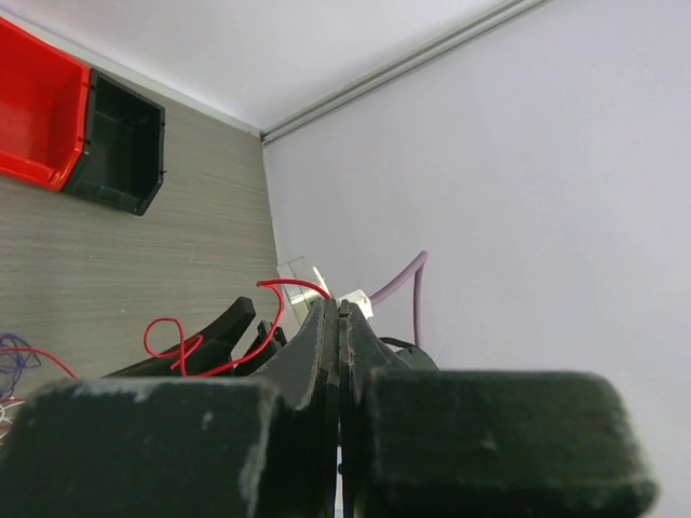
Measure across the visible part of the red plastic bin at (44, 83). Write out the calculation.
True span: about 18.8 cm
Opposite edges: (44, 42), (44, 187)
Apparent span = 187 - 42 = 145 px
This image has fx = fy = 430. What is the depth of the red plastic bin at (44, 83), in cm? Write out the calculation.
Depth = focal length * true span / apparent span = 430 * 18.8 / 145 = 55.8 cm
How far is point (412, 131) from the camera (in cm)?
87.3
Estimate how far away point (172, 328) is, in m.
0.691
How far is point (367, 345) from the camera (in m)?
0.102
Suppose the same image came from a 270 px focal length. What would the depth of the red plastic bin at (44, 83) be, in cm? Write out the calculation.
Depth = focal length * true span / apparent span = 270 * 18.8 / 145 = 35.0 cm
